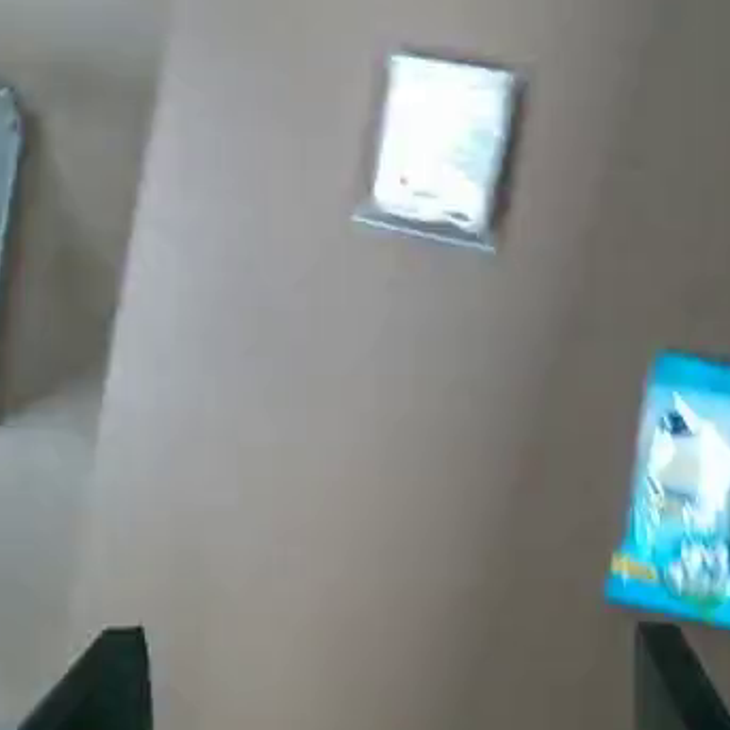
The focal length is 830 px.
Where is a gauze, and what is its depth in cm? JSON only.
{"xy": [443, 147], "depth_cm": 51.7}
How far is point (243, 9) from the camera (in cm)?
52.8
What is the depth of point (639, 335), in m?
0.541
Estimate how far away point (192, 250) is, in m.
0.561
